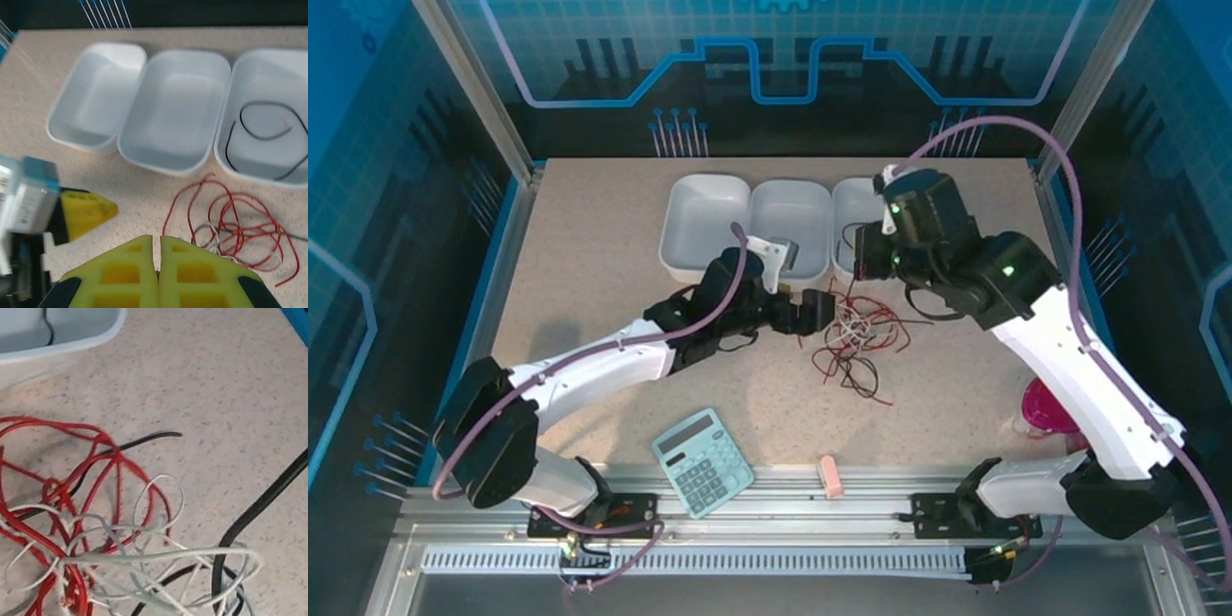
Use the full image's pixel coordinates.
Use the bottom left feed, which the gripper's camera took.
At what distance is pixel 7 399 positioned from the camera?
325 millimetres

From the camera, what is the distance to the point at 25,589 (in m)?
0.280

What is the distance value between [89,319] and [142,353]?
0.076 metres

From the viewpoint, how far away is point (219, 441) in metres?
0.429

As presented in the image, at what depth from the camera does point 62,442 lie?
0.336 meters

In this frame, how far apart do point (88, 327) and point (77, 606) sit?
19.5 cm

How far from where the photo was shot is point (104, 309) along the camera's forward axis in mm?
341

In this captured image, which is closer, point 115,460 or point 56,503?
point 56,503

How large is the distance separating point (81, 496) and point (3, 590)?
0.271ft

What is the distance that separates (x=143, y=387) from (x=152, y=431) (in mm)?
41

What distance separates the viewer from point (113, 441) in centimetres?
35.5

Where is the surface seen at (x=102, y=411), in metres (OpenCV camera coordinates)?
(-0.040, -0.039, 0.368)

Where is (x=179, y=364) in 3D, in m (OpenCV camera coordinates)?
(0.023, -0.088, 0.442)

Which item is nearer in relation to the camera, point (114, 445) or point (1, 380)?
point (1, 380)

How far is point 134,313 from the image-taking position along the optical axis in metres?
0.436

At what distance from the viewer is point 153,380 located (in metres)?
0.415

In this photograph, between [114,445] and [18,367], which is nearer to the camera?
[18,367]

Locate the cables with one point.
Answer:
[85,555]
